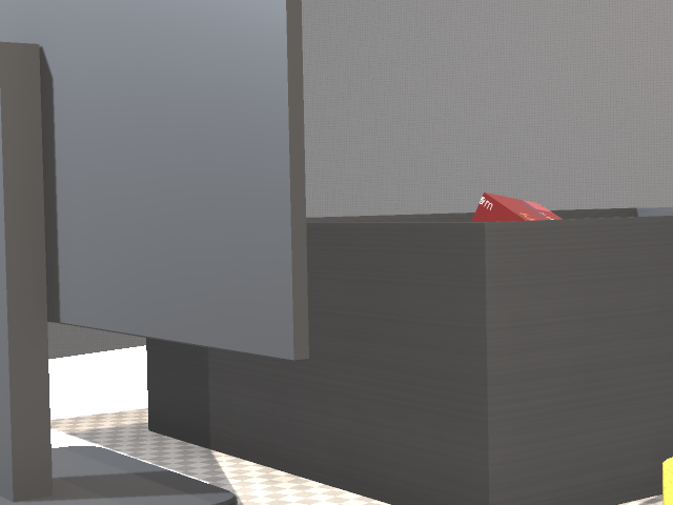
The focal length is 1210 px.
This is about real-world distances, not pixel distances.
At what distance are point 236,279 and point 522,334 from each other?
19.5cm

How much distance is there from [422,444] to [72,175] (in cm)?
25.5

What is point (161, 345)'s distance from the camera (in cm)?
96.0

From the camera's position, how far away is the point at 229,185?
552 mm

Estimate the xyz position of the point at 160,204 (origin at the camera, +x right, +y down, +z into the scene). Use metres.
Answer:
(-0.088, -0.024, 0.605)

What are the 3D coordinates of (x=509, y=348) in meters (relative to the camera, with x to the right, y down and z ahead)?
(0.095, 0.053, 0.668)

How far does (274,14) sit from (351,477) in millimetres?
347

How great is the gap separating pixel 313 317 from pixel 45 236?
181mm

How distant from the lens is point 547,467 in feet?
2.255

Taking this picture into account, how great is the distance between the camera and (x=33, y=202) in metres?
0.712

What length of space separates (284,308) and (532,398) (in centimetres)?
21.4

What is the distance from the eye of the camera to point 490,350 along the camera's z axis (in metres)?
0.660

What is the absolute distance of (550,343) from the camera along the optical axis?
27.03 inches

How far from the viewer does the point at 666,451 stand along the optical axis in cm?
74.8

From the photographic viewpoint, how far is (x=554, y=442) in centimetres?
69.0

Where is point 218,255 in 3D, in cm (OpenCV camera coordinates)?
(-5.5, 0.1, 56.3)

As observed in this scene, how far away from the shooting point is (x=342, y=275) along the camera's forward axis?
2.497 feet
